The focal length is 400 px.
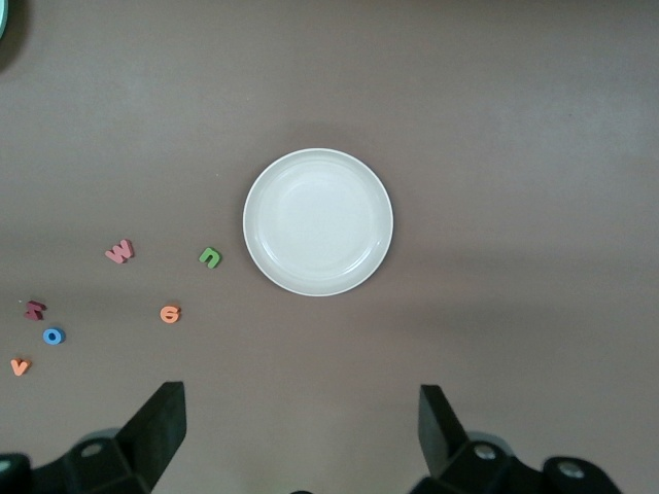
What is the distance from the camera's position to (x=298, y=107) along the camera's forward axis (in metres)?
0.52

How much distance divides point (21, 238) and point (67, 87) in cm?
21.7

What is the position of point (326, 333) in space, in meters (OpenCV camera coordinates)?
(-0.008, 0.126, 0.586)

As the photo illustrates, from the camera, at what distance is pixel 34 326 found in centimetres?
57.6

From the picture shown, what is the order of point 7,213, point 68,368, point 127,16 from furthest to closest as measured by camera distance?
point 68,368, point 7,213, point 127,16

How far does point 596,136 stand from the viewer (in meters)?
0.53

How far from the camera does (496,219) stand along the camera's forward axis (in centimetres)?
55.5

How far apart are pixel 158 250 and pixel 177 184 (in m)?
0.10

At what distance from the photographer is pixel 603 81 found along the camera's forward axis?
520mm

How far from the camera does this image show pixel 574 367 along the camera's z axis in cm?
60.1

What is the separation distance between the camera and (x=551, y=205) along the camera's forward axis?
552 millimetres

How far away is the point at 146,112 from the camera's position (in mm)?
517

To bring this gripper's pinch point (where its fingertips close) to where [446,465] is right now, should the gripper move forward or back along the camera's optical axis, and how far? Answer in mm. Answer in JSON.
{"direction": "back", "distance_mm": 60}

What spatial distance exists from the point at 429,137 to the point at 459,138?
4.0cm

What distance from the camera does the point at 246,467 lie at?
63.1cm

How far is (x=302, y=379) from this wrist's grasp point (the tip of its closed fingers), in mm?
459

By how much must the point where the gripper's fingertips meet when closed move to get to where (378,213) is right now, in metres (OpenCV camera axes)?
(0.073, -0.107, 0.374)

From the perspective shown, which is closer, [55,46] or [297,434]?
[55,46]

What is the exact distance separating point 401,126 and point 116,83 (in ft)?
1.22

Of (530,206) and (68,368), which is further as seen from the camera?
(68,368)

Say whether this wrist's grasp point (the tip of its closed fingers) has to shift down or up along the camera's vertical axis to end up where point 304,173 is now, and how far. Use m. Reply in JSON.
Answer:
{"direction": "up", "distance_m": 0.160}

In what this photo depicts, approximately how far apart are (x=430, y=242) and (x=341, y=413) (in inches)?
11.64

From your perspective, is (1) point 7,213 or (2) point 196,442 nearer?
(1) point 7,213

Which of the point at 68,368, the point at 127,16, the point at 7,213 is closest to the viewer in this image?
the point at 127,16

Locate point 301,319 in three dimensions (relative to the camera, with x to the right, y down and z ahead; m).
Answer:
(-0.045, 0.103, 0.581)

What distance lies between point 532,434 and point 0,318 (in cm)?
82.3

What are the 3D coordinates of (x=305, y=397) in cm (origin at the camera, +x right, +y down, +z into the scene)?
(-4.1, 22.8, 60.7)
